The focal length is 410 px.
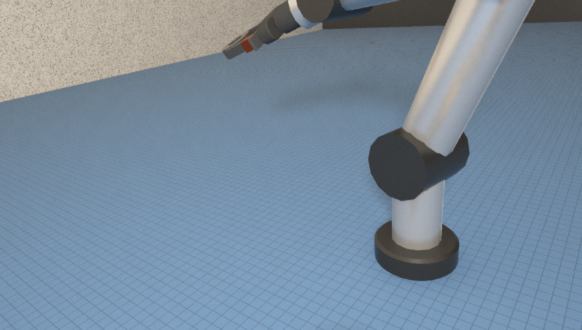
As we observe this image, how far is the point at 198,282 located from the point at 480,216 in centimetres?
46.3

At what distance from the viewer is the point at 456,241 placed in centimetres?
55.9

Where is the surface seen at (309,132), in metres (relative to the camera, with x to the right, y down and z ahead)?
(0.052, -0.092, 1.157)

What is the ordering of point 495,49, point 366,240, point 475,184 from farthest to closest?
point 475,184 → point 366,240 → point 495,49

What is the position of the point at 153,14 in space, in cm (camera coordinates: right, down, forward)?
(-87.7, -96.0, 260.5)

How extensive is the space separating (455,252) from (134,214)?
58.0 centimetres

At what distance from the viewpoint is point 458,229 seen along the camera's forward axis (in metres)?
0.647

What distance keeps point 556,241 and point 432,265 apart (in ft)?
0.705

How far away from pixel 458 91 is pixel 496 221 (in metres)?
0.321

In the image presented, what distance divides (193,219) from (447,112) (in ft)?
1.611

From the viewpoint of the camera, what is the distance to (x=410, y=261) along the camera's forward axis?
20.97 inches

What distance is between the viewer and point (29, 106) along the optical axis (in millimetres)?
1869

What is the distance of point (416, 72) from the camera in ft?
5.807

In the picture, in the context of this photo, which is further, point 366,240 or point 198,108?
point 198,108

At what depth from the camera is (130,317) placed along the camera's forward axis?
0.530 m

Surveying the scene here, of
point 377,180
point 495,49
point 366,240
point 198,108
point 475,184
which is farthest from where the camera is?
point 198,108

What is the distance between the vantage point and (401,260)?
537mm

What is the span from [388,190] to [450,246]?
0.120 m

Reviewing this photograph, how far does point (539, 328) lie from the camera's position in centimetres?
45.4

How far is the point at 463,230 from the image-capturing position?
25.29 inches

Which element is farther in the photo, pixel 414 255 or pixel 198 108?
pixel 198 108

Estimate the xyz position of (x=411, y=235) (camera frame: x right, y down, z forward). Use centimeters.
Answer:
(16.0, 9.4, 54.4)

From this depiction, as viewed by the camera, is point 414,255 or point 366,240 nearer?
point 414,255
